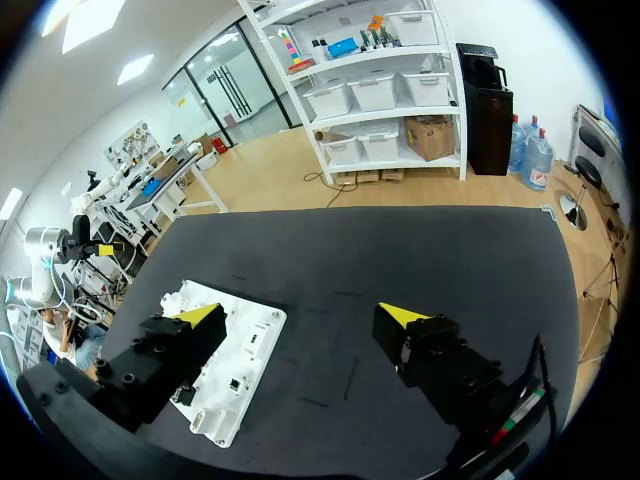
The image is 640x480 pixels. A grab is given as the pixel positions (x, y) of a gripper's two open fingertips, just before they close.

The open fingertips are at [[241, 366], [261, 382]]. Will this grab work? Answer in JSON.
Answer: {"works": false, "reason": "misses"}

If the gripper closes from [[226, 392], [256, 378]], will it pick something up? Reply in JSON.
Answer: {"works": true}

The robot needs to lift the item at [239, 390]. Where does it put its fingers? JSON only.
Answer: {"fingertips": [[228, 373], [254, 401]]}

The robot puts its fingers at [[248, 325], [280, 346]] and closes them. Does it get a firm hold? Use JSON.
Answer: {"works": true}

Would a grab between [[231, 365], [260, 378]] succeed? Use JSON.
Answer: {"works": false, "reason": "misses"}

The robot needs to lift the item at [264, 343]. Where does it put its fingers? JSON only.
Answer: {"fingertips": [[243, 361], [280, 320]]}

